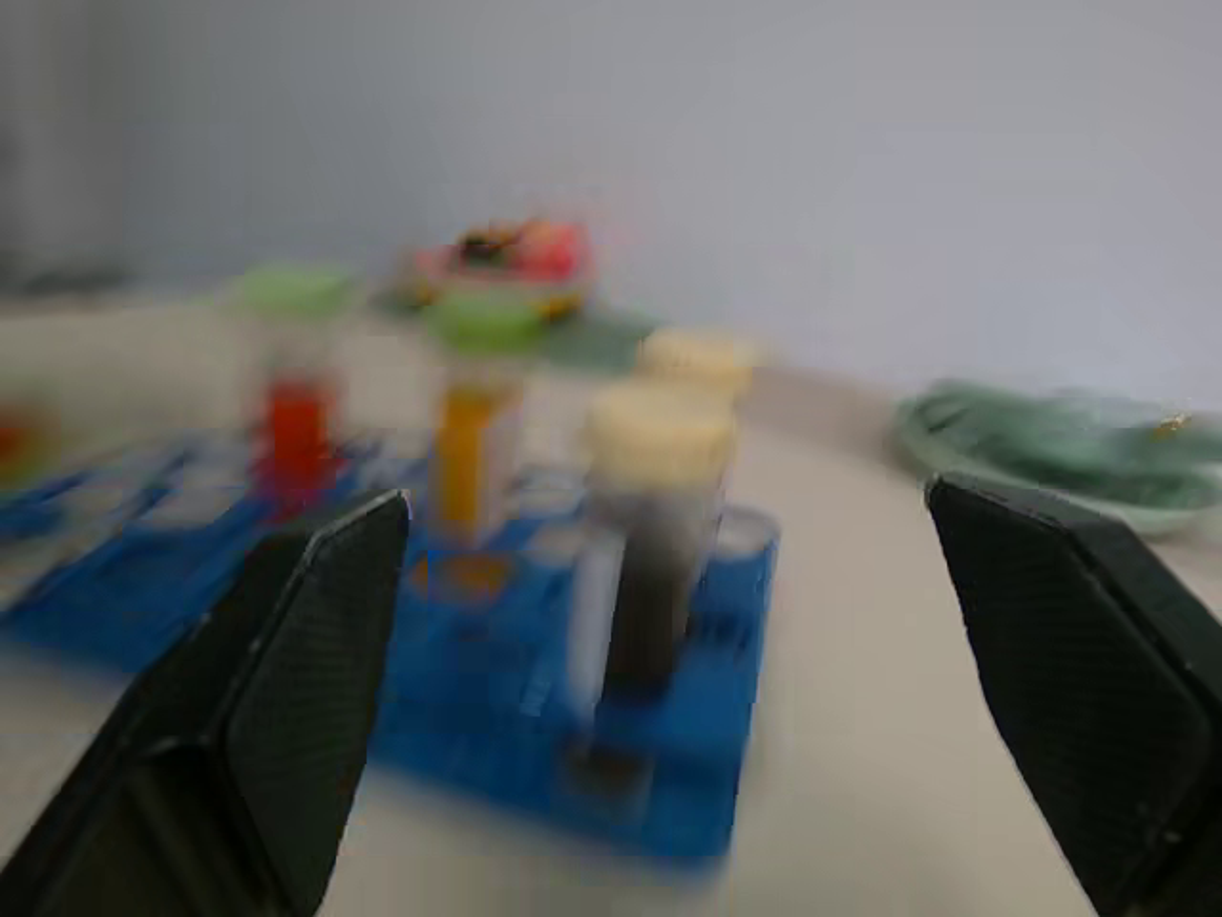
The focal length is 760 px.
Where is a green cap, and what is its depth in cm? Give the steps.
Position in the image: (472, 323)
Opposite edges: (430, 322), (541, 322)
Size in the image = 541 - 430 = 111 px
True size: about 3.3 cm
Distance from the camera = focal length * true size / size in the image = 760 * 3.3 / 111 = 22.6 cm
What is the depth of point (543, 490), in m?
0.28
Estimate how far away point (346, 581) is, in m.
0.08
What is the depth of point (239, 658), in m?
0.06
